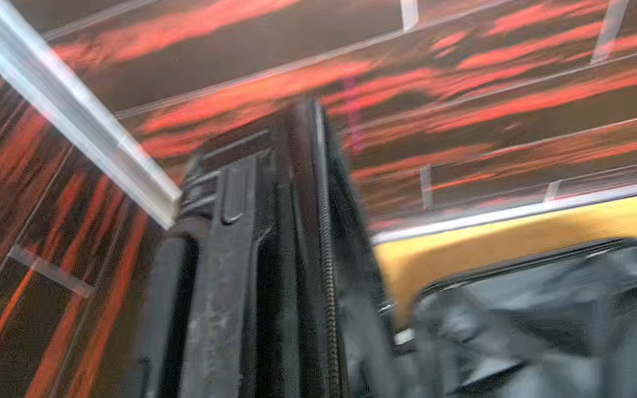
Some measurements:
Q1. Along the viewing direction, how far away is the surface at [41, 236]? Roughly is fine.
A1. 42 centimeters.

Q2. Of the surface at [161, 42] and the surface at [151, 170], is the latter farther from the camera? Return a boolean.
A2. True

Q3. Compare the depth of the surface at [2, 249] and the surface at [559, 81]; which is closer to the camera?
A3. The surface at [2, 249].

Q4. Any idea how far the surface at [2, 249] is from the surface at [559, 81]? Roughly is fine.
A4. 69 centimeters.

